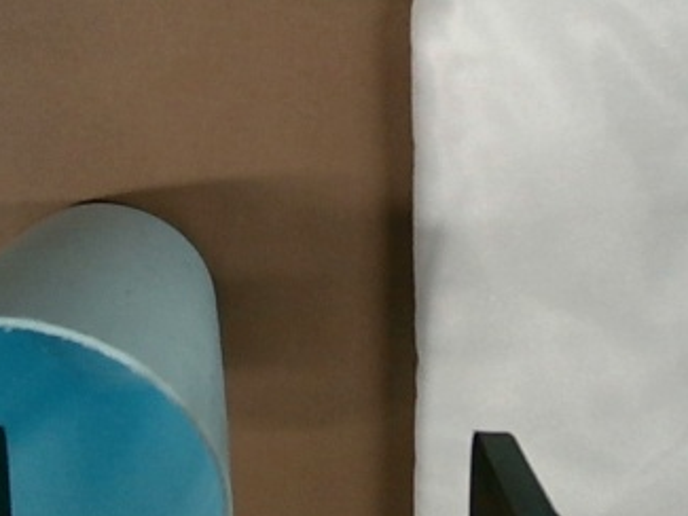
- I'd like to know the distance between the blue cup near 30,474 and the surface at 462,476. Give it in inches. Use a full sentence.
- The straight-line distance between the blue cup near 30,474 and the surface at 462,476 is 4.5 inches.
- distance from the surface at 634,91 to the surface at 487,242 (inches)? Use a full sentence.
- As the crow flies, the surface at 634,91 to the surface at 487,242 is 2.0 inches.
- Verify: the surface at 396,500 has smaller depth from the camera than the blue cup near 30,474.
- no
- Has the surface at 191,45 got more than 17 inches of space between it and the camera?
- no
